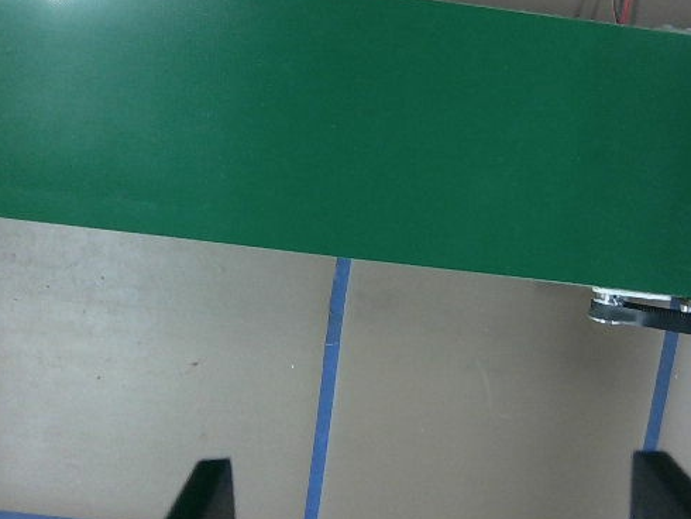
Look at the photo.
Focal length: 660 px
Estimate depth: the surface at column 9, row 82.
approx. 369 millimetres
Please determine how far apart the surface at column 74, row 250 and the surface at column 9, row 82 are.
approx. 126 millimetres
Please give distance of the surface at column 426, row 310 from the surface at column 588, row 380.
approx. 128 millimetres
what depth is the surface at column 74, row 250 at
approx. 456 millimetres
Of the surface at column 426, row 310 and the surface at column 332, row 58, which one is farther from the camera?
the surface at column 426, row 310
Distance from camera to the surface at column 365, row 360: does it exceed 210 millimetres?
yes
